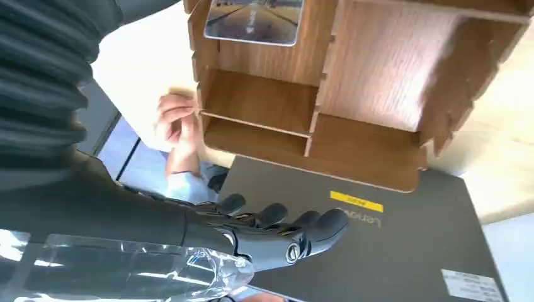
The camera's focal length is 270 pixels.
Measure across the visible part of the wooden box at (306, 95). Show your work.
Physical span ≈ 21.0 cm
Edges: (198, 95), (480, 95)
Span in pixels = 480 - 198 = 282 px
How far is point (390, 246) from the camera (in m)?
0.333
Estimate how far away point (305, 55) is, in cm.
23.3
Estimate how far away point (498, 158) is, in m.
0.378
